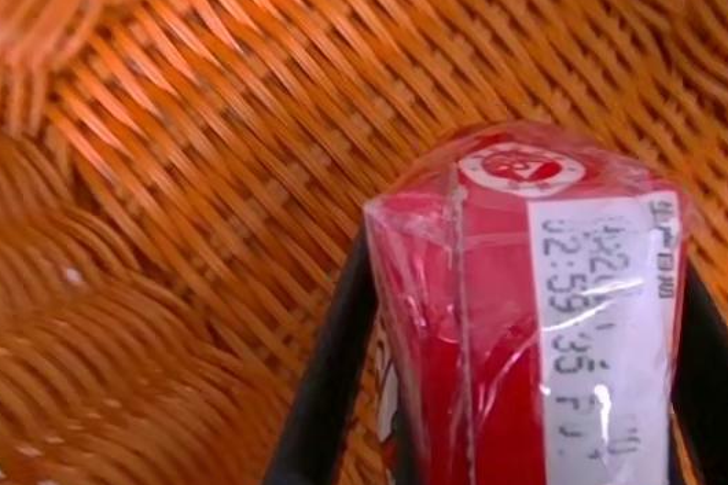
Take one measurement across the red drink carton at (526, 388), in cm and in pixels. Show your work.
Real span: about 2.2 cm
Edge pixels: (406, 408), (674, 365)
Apparent span = sqrt((674 - 406)^2 + (408 - 365)^2) = 271 px
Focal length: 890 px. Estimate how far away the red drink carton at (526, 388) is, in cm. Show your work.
Distance = focal length * real span / apparent span = 890 * 2.2 / 271 = 7.2 cm
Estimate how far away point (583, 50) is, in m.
0.214
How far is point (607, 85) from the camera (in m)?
0.214
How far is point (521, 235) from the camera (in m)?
0.070
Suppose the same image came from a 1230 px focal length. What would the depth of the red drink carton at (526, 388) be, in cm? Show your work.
Distance = focal length * real span / apparent span = 1230 * 2.2 / 271 = 10.0 cm
